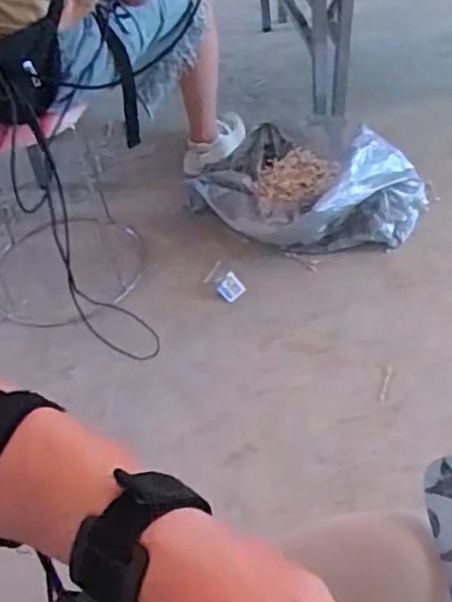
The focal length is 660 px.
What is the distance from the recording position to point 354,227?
4.514ft

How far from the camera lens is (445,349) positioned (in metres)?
1.229

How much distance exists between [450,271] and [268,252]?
0.380 m

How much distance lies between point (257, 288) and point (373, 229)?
274 mm

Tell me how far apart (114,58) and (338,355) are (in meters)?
0.674

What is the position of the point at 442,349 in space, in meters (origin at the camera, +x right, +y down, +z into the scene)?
(0.407, 0.090, 1.230)

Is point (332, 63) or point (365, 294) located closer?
point (365, 294)

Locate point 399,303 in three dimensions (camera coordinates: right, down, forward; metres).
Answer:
(0.345, 0.005, 1.300)

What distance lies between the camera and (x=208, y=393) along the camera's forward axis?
1192 millimetres

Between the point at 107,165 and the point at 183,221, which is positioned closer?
the point at 183,221

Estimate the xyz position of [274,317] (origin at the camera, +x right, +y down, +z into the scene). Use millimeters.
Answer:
(96, 33, 1303)

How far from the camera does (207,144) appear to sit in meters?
1.578

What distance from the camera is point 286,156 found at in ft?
5.024

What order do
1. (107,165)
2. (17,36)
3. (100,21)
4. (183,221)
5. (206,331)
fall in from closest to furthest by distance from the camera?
(17,36) < (100,21) < (206,331) < (183,221) < (107,165)

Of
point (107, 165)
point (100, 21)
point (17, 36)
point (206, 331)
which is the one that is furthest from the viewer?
point (107, 165)

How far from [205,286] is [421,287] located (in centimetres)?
44.4

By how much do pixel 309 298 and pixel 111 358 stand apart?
1.362 feet

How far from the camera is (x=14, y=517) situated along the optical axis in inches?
12.22

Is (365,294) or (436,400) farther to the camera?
(365,294)

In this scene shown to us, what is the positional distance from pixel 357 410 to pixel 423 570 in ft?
2.306

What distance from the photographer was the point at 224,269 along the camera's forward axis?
140.3 centimetres

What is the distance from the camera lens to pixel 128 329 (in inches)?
50.08

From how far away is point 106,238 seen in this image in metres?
1.512
